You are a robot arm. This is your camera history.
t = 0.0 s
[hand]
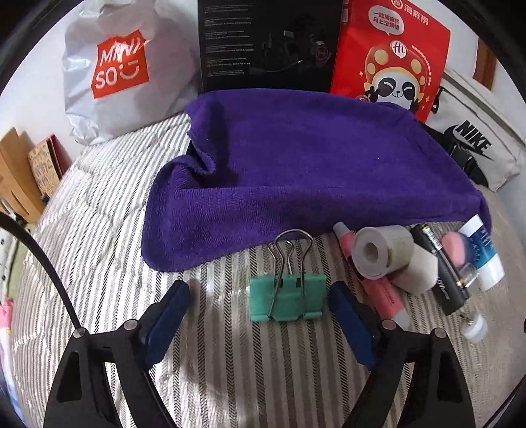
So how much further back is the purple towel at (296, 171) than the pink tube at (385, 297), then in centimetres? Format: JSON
{"value_cm": 7.0}
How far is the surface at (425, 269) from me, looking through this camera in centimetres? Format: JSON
{"value_cm": 9.6}
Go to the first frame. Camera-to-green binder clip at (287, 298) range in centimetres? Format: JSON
{"value_cm": 10.3}
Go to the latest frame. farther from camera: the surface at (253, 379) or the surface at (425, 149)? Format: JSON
{"value": "surface at (425, 149)"}
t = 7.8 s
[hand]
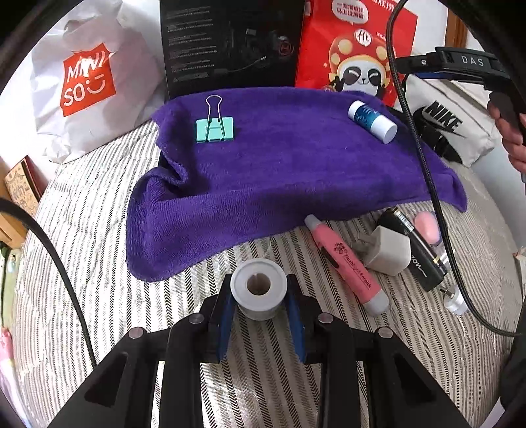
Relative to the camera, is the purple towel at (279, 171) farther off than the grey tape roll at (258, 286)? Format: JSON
{"value": true}
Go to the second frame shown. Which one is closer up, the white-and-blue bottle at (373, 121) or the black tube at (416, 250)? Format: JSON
{"value": "black tube"}
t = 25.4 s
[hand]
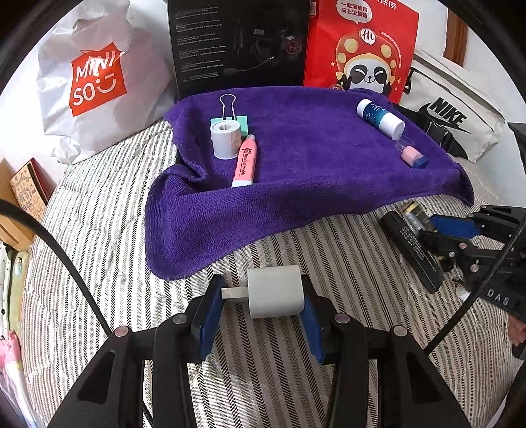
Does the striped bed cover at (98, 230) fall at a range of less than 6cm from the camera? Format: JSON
{"value": false}
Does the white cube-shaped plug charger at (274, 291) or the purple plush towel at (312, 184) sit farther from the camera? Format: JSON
{"value": "purple plush towel"}
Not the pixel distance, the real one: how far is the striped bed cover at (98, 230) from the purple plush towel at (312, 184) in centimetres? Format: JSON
{"value_cm": 19.2}
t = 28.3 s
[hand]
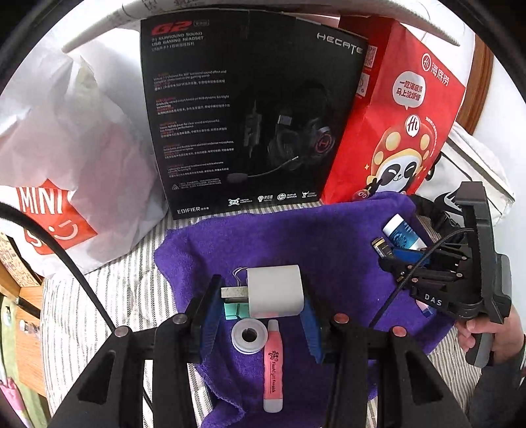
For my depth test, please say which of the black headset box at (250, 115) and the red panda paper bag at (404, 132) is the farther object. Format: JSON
{"value": "red panda paper bag"}
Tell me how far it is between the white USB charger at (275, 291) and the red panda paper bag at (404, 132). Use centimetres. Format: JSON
{"value_cm": 26.3}
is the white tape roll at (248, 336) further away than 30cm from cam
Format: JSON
{"value": false}
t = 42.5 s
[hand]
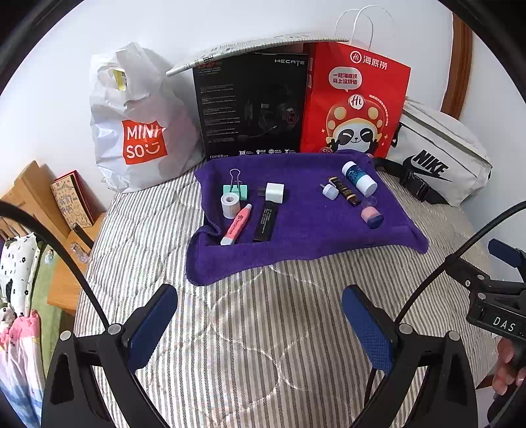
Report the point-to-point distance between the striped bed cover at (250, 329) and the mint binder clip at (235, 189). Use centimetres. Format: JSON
{"value_cm": 22.3}
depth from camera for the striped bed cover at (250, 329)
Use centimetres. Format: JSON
{"value_cm": 22.1}
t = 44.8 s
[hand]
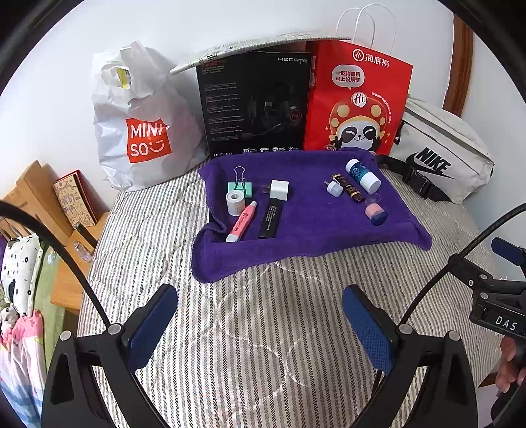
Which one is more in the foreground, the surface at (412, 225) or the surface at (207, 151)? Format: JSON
{"value": "surface at (412, 225)"}
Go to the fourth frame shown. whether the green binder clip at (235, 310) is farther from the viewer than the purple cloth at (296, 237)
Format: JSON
{"value": false}
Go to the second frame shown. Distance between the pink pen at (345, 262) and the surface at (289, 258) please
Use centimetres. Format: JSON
{"value_cm": 3.9}
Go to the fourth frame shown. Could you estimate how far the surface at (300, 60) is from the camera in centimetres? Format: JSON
{"value_cm": 13.0}
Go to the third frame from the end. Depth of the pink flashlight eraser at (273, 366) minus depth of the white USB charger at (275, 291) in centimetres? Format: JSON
{"value_cm": 4.4}
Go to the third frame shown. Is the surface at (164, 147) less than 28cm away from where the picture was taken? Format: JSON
{"value": true}
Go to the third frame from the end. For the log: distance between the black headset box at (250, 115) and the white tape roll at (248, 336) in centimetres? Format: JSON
{"value_cm": 19.1}
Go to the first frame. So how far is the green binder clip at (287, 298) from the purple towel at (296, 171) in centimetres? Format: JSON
{"value_cm": 11.3}
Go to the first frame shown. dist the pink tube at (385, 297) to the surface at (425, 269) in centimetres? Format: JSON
{"value_cm": 3.4}
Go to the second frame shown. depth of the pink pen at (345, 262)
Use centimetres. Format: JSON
{"value_cm": 12.6}
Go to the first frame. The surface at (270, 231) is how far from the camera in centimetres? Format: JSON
{"value_cm": 12.8}
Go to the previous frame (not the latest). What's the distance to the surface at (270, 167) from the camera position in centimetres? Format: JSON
{"value_cm": 38.3}
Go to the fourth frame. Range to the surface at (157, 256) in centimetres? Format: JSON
{"value_cm": 18.2}
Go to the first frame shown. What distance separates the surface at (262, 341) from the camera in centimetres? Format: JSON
{"value_cm": 10.0}
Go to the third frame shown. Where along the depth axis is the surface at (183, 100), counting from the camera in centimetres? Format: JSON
{"value_cm": 21.5}
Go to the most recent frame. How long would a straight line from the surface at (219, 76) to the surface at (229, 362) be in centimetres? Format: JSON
{"value_cm": 43.5}
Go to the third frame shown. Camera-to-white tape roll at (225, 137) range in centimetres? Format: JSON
{"value_cm": 16.7}
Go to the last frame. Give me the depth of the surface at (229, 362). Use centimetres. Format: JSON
{"value_cm": 19.4}
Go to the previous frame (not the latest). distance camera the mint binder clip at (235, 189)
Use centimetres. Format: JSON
{"value_cm": 33.9}
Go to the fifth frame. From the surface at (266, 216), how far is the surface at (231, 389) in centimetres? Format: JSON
{"value_cm": 24.4}
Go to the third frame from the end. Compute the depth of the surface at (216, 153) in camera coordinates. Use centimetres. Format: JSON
{"value_cm": 18.9}
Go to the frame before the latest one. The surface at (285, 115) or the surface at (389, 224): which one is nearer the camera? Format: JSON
{"value": "surface at (389, 224)"}
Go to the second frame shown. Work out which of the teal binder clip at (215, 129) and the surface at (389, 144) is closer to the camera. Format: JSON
{"value": "teal binder clip at (215, 129)"}
